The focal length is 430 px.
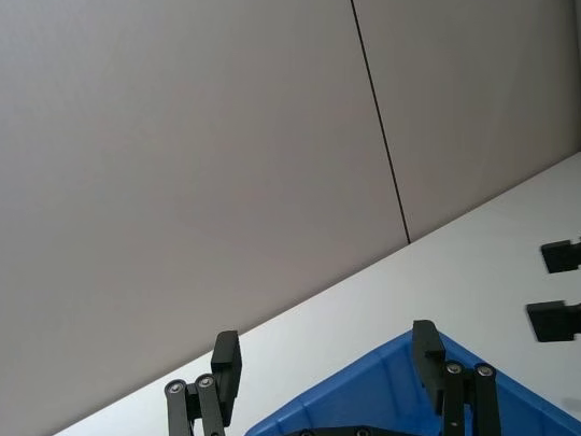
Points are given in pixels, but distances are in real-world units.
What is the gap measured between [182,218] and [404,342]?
0.293 metres

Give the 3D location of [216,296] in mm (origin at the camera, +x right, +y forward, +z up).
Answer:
(-94, 552, -100)

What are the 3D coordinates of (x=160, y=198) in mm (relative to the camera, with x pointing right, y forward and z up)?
(-151, 498, 23)

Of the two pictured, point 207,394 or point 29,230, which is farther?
point 29,230

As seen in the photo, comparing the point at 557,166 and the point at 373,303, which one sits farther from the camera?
the point at 557,166

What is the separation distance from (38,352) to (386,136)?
0.511 m

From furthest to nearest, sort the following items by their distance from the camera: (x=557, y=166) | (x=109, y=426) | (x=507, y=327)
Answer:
1. (x=557, y=166)
2. (x=109, y=426)
3. (x=507, y=327)

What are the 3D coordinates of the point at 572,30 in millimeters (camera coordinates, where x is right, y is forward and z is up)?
(496, 707, 328)

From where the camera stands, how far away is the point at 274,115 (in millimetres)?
534

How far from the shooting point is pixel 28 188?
44.2 centimetres

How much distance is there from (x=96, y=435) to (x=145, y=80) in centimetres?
39.1

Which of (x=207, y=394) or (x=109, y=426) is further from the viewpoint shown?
(x=109, y=426)

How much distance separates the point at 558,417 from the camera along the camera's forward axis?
0.846ft

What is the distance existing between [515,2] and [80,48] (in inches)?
25.13

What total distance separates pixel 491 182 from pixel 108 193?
595 mm

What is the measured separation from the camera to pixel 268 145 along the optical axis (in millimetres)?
539

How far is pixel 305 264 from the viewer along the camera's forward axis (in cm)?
59.6

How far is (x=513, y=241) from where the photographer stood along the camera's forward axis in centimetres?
57.8

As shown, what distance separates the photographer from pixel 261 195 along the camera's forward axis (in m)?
0.549

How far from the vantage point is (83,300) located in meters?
0.486

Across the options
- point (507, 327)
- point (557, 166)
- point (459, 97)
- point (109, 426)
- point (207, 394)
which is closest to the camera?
point (207, 394)

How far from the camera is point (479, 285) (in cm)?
51.3

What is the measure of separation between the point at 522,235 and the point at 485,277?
0.114m
